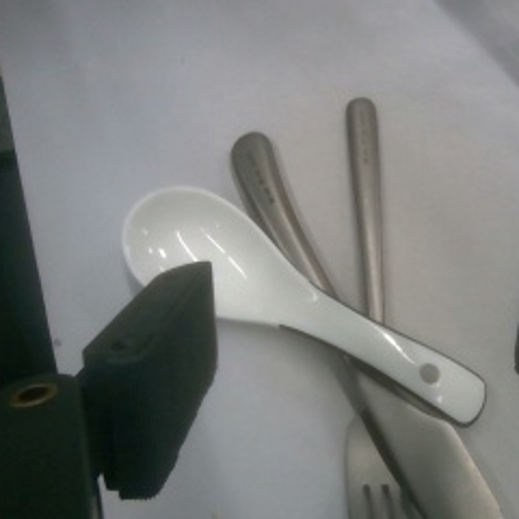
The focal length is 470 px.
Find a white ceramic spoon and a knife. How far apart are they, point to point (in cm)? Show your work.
White ceramic spoon: pixel (184, 228), depth ≈ 17.6 cm
Knife: pixel (418, 440), depth ≈ 14.4 cm
Difference across the image ≈ 10.5 cm
Depth difference = 17.6 − 14.4 = 3.2 cm
Distance = √(difference across the image² + depth difference²) = √(10.5² + 3.2²) = 11.0 cm
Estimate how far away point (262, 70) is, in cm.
22.4
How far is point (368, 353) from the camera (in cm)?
14.8
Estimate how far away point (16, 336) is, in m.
0.176
